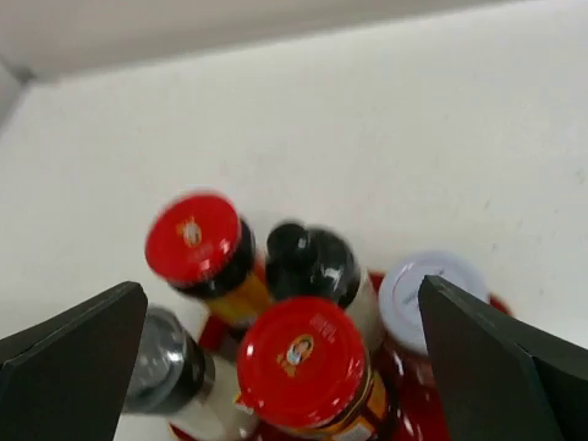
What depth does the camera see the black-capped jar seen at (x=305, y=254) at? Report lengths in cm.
27.2 centimetres
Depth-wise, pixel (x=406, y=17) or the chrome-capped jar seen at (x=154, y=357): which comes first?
the chrome-capped jar seen at (x=154, y=357)
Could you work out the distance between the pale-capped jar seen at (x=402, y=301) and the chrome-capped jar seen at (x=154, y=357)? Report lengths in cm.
14.4 centimetres
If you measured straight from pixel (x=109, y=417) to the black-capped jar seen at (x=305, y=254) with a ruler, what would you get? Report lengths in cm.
16.3 centimetres
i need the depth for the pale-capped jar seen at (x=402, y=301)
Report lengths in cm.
27.6 centimetres
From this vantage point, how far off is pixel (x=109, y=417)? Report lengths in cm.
12.1 centimetres
